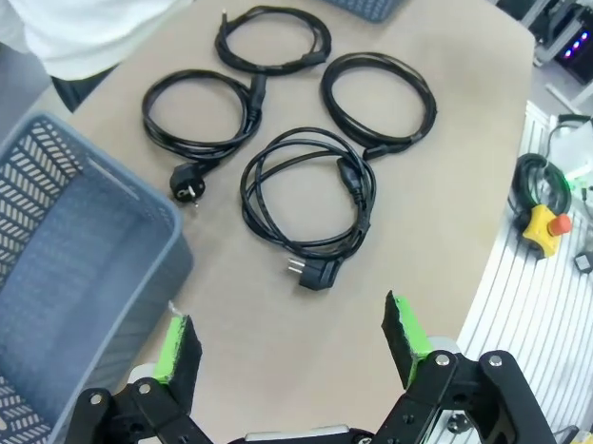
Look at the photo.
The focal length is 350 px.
The spot at pixel column 347, row 134 has a depth from the camera of four hundred thirty-seven millimetres.
Of the spot at pixel column 108, row 424 and the spot at pixel column 335, row 189, the one sitting further away is the spot at pixel column 335, row 189.
Of the spot at pixel column 498, row 188 and the spot at pixel column 41, row 226, nearest the camera position is the spot at pixel column 41, row 226.
From the viewpoint of this photo, the spot at pixel column 219, row 147 is three hundred ninety-five millimetres away.
Straight-line distance, the spot at pixel column 57, row 22 to the spot at pixel column 108, row 424: five hundred twenty-one millimetres.
